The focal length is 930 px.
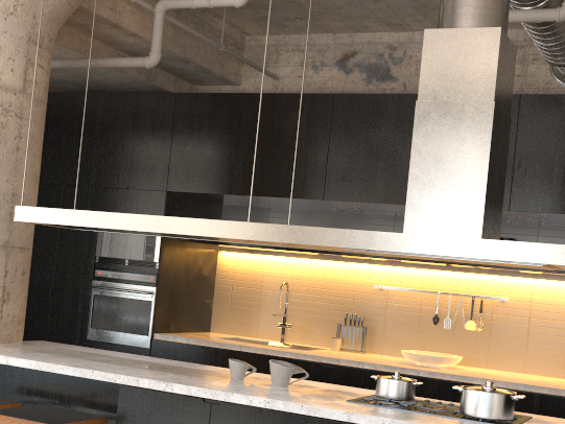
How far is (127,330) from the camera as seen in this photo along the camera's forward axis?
796 centimetres

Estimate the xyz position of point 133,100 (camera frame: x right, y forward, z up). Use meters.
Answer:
(-1.31, 8.18, 0.97)

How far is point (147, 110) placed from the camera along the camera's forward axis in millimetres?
8103

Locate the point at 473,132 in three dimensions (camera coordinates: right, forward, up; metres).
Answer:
(0.89, 4.35, 0.37)

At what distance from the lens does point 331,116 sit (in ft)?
24.2

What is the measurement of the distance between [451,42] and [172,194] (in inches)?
159

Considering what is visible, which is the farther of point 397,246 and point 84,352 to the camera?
point 84,352

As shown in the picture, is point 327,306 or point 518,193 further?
point 327,306

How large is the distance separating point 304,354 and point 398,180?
61.0 inches

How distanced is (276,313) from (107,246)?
65.1 inches

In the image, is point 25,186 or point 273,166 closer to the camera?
point 25,186

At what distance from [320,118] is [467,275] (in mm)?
1829

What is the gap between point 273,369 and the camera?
15.9 feet

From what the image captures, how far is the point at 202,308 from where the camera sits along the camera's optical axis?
8592 mm

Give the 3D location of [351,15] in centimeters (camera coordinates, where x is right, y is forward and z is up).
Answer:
(58, 794, 166)

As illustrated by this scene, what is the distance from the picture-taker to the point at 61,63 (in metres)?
6.98

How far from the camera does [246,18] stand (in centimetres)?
835

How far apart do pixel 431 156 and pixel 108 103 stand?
178 inches

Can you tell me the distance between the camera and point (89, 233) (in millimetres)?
8226

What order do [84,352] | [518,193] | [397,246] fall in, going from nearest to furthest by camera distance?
[397,246] < [84,352] < [518,193]

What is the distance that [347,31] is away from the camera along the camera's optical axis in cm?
847

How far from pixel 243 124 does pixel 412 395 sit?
357 cm

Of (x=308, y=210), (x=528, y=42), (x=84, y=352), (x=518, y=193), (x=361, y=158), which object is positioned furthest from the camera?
(x=308, y=210)
